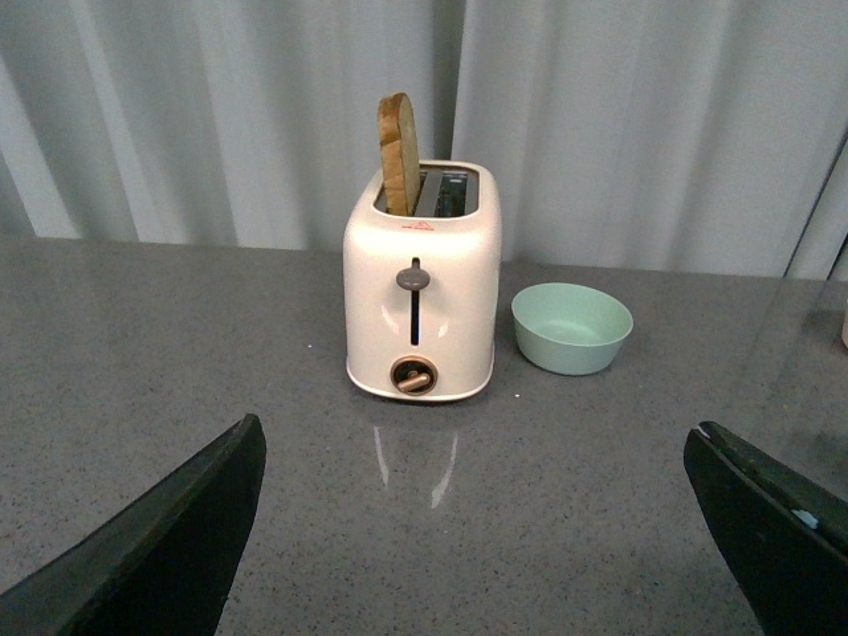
[INFO] the mint-green bowl at [573, 327] width (real) (centimetres): 11.3
